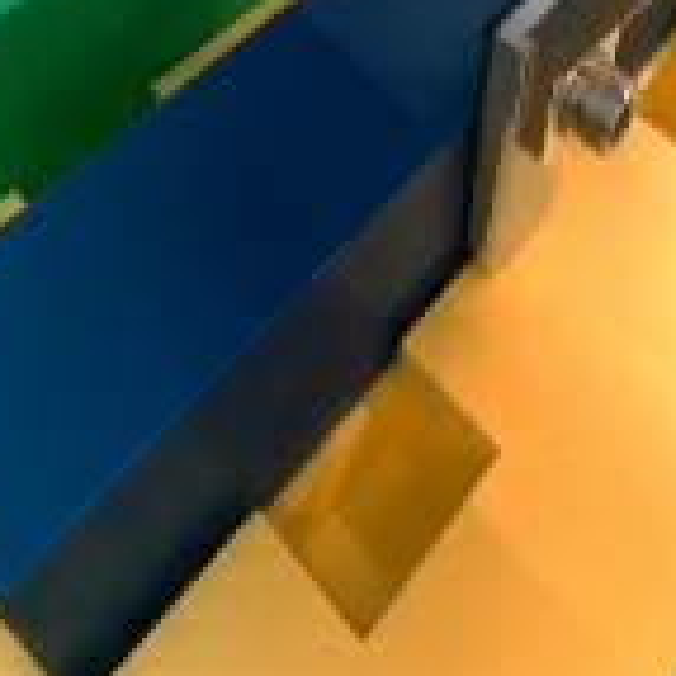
Operator: For this image, determine the depth of point [304, 640]. No need to be exact.
Robot: 11 cm
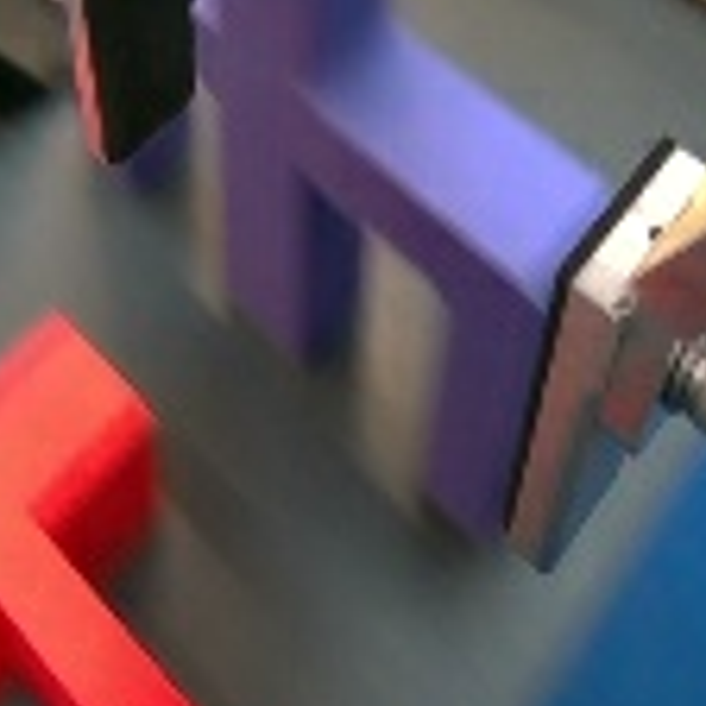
Operator: For this image, determine the depth of point [444, 564]. No need to be exact.
Robot: 24 cm
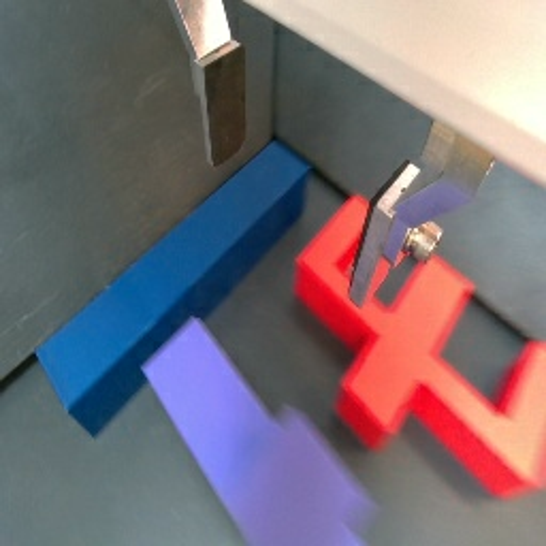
Operator: For this image, determine the depth of point [312, 178]. No need to be exact.
Robot: 31 cm
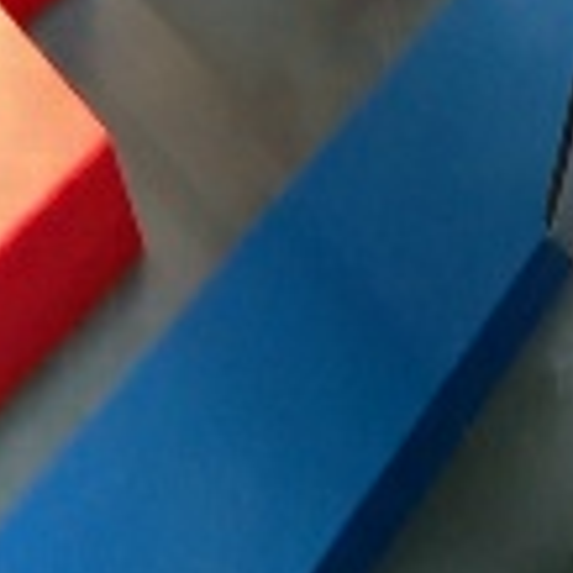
Operator: For this image, determine the depth of point [465, 2]. No need to be exact.
Robot: 15 cm
